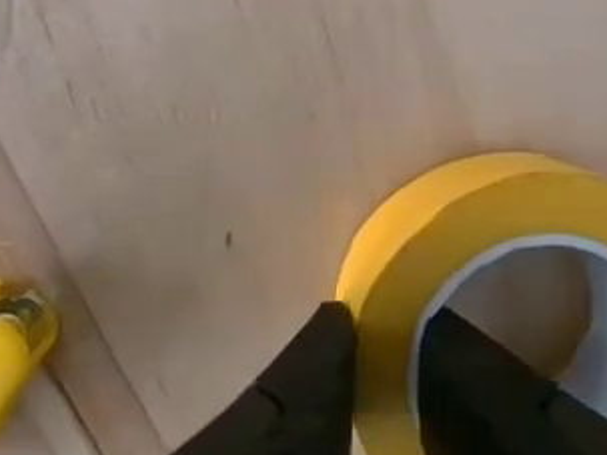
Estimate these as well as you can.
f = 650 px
is the spot at [557, 75] closer than 2 in to the camera
=> no
Depth of the spot at [311, 303] from the viewer? Use inches. Reply in plain English.
=> The spot at [311, 303] sits about 4.9 in away.
Need depth of the spot at [511, 441] from the camera. Use inches. Reply in plain English.
=> Roughly 2.5 in.
How far away does the spot at [89, 331] sit from the point where this was shot? Use inches. Reply in plain English.
=> Close to 4.7 in.
What's the depth of the spot at [139, 303] in this frame? Use inches. Reply in plain English.
=> It's 4.7 in away.
Tell me how far into the scene the spot at [17, 93] sits, measured from the camera. Use inches. Reply in plain English.
=> The spot at [17, 93] sits about 4.3 in away.
how about the spot at [327, 141], is it farther than 7 in from the camera
=> no
